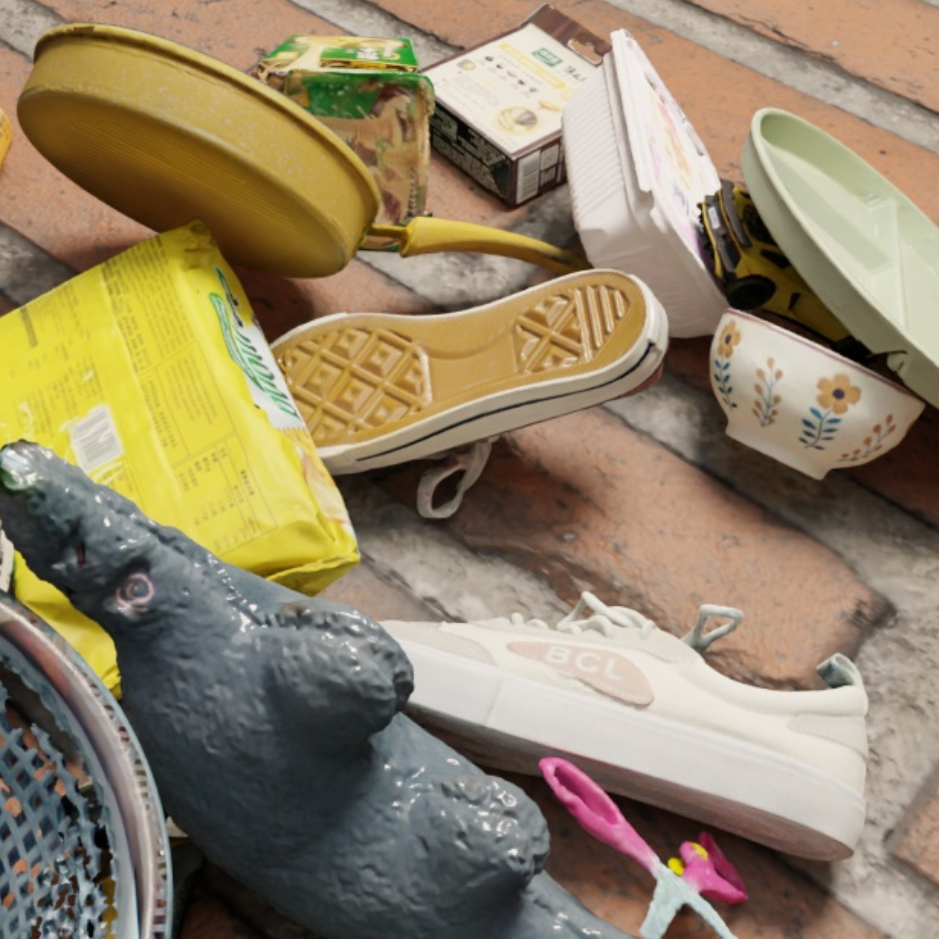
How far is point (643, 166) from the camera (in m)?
0.79
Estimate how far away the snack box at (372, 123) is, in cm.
87.3
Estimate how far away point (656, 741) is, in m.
0.57
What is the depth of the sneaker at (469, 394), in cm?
72.9
